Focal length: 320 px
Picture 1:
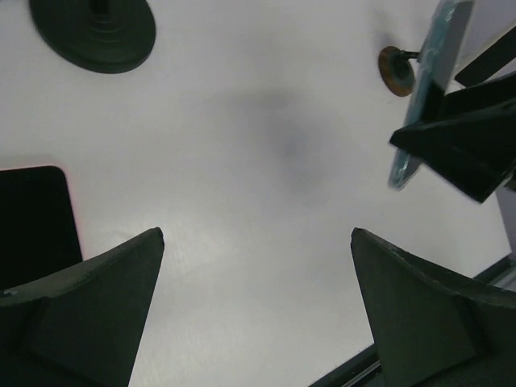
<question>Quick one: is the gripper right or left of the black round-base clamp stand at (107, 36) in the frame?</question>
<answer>Right</answer>
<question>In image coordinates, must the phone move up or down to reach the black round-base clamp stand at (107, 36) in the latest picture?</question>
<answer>Up</answer>
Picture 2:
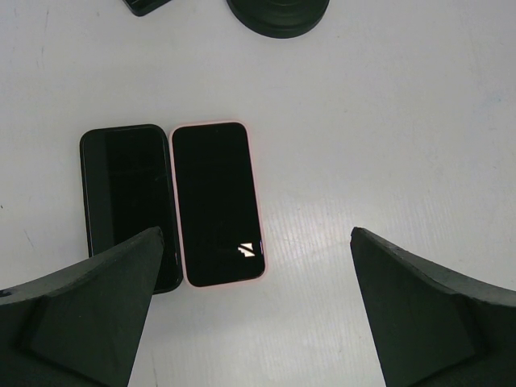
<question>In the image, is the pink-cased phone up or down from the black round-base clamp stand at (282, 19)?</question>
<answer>Down</answer>
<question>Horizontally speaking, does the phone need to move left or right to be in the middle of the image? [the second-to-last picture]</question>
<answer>Right</answer>
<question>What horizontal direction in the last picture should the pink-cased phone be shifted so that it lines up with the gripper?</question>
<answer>Right</answer>
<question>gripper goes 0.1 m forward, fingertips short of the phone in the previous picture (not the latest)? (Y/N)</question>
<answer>N</answer>
